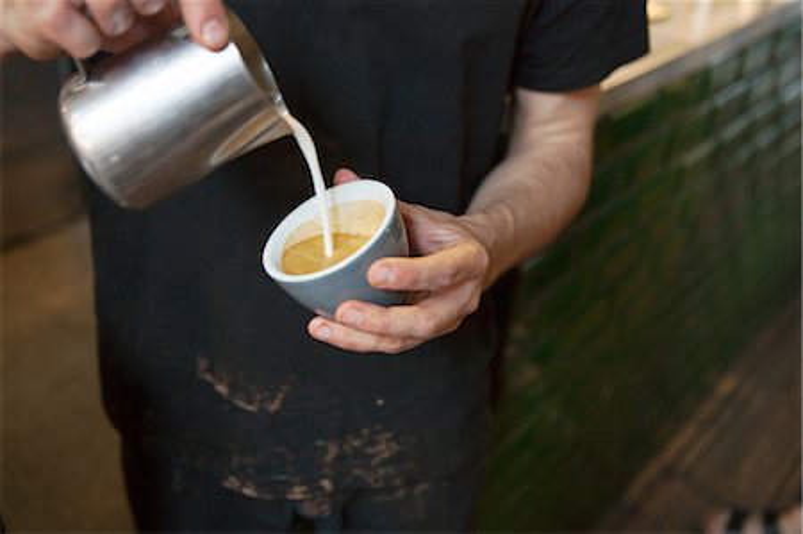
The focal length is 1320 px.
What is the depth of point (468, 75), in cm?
96.9
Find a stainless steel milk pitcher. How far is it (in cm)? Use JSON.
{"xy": [170, 113], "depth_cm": 73.6}
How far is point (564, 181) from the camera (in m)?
1.060
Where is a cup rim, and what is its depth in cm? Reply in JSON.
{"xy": [331, 202], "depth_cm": 82.0}
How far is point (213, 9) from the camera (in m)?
0.683
